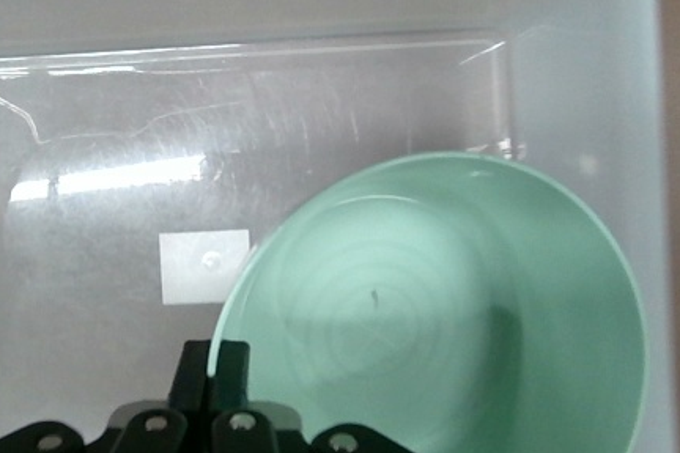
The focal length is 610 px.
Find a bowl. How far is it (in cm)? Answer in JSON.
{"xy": [452, 321], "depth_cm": 20.2}
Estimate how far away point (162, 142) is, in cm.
30.5
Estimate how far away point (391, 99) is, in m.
0.30
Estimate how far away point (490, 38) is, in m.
0.30
